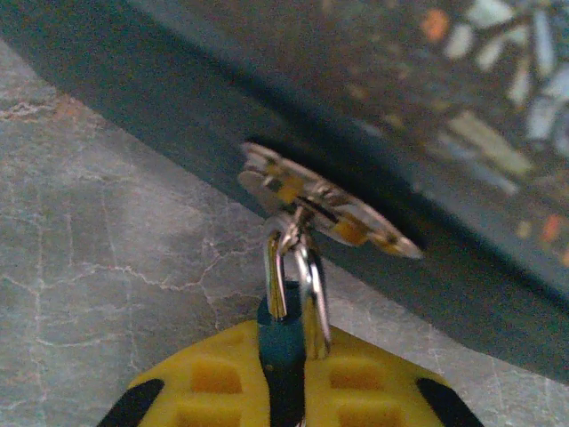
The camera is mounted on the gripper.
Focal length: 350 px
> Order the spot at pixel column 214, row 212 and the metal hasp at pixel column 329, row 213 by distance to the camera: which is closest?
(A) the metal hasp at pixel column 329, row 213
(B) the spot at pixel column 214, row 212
A
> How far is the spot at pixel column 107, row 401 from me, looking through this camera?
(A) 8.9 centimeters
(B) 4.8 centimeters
A
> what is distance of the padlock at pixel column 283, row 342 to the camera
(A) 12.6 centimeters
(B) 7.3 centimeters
B
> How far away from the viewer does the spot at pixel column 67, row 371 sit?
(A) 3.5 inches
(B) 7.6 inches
A
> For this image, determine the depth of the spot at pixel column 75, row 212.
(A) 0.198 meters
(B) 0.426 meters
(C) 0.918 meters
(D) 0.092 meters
D
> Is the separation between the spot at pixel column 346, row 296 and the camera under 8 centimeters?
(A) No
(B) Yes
A
